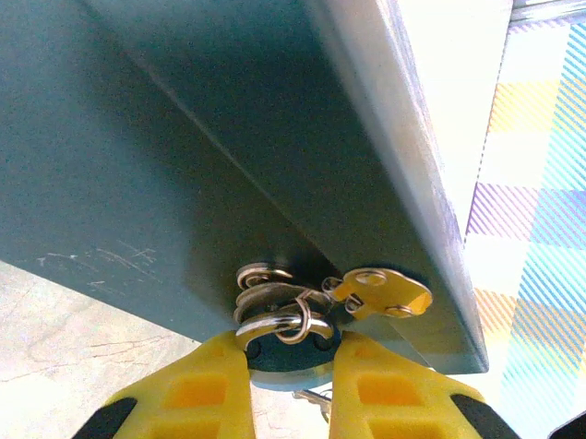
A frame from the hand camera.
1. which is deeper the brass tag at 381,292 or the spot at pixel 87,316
Probably the spot at pixel 87,316.
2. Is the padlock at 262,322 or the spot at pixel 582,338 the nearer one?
I'd say the padlock at 262,322.
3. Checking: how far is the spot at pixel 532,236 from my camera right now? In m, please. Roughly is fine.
Roughly 0.56 m.
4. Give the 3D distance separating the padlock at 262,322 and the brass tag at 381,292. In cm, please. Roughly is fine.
~3 cm
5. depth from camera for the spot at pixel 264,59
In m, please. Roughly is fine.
It's about 0.04 m away.
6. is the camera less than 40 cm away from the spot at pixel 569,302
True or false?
false
